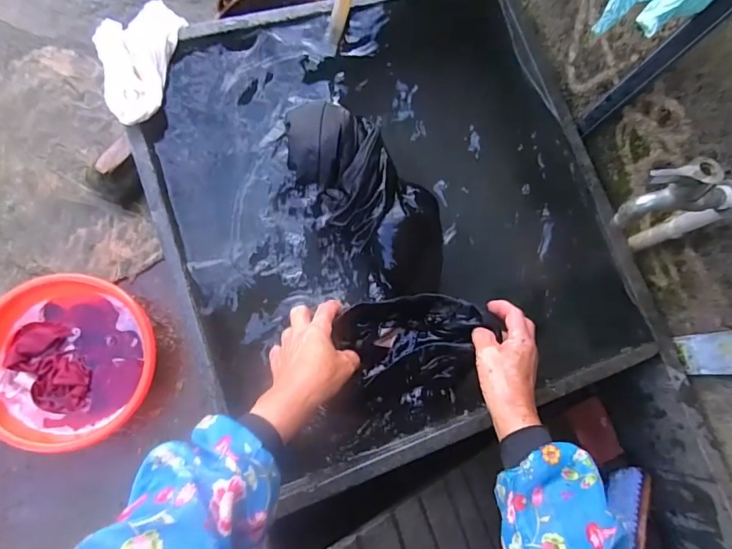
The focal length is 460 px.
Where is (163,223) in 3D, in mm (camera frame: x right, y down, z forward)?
(-220, -55, 506)

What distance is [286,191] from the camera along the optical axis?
21.64 inches

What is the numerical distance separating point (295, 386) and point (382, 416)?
0.493 ft

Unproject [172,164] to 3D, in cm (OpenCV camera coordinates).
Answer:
(-22.3, -12.6, 53.8)

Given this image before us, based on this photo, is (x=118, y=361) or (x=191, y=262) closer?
(x=191, y=262)

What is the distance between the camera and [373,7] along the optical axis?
0.599m

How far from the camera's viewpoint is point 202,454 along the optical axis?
0.346 metres

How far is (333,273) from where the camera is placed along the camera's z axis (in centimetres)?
54.1

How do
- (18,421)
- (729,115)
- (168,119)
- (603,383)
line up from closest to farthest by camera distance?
1. (729,115)
2. (168,119)
3. (603,383)
4. (18,421)

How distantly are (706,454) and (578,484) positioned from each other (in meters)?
0.309

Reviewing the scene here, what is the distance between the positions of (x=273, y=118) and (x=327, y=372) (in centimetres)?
31.8

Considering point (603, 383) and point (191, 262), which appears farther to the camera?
point (603, 383)

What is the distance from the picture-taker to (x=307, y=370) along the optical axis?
43.4 centimetres

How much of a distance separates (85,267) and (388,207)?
900mm

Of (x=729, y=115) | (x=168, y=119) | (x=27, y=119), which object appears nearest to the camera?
(x=729, y=115)

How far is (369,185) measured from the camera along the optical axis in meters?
0.537

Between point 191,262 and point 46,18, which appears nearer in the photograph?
point 191,262

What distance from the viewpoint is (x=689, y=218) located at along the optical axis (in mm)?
491

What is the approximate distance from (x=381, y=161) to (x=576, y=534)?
421 mm

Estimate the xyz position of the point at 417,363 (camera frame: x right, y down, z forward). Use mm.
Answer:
(60, 103, 531)

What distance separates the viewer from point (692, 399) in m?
0.568

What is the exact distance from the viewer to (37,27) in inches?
46.35

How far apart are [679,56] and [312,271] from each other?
0.445m
